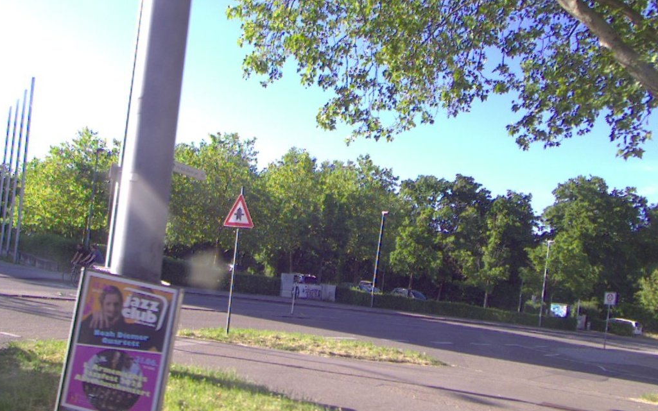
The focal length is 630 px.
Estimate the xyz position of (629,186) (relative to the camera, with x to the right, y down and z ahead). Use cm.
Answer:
(3203, -170, 7132)

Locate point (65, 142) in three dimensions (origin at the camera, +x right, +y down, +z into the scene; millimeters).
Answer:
(-27640, -6347, 65338)

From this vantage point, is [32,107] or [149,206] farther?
[32,107]

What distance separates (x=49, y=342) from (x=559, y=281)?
5222 cm

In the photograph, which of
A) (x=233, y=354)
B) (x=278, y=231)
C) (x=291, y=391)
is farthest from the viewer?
(x=278, y=231)

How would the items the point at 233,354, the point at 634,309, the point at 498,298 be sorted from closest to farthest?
1. the point at 233,354
2. the point at 634,309
3. the point at 498,298

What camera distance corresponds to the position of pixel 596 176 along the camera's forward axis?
73533 millimetres

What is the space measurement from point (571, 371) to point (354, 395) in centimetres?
1299

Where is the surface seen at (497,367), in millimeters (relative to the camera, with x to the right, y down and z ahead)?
(4589, 4272, 17371)

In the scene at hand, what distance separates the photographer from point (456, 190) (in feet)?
247

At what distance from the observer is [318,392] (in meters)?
8.51

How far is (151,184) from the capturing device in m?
3.90

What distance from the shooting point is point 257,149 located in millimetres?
55937

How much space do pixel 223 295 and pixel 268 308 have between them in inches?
176

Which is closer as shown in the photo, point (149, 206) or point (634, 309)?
point (149, 206)

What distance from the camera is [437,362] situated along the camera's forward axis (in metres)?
15.7

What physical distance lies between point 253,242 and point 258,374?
42688 mm

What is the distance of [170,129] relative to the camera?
13.1 feet

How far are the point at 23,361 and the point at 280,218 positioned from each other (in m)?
51.3

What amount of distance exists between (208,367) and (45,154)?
6285 cm

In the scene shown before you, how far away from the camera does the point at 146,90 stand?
399 centimetres

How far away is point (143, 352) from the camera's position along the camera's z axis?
148 inches
